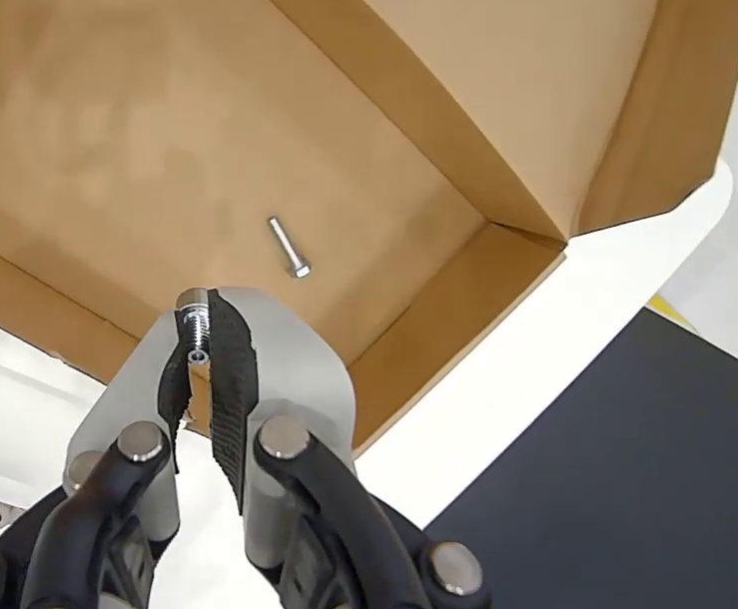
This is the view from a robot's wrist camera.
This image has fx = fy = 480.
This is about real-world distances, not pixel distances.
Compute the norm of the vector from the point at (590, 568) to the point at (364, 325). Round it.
Somewhere around 82 cm.
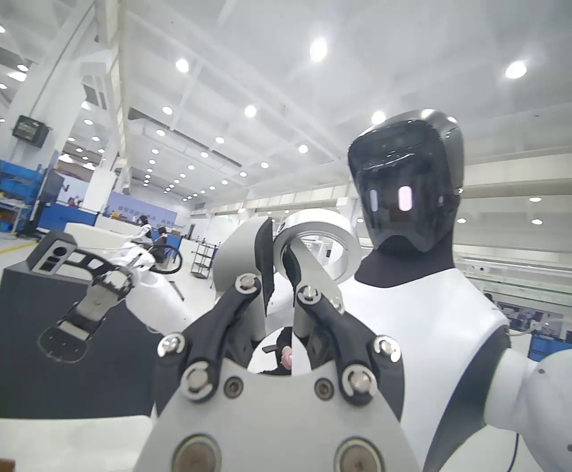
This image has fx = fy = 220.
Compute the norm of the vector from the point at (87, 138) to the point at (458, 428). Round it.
Somewhere around 912 cm.
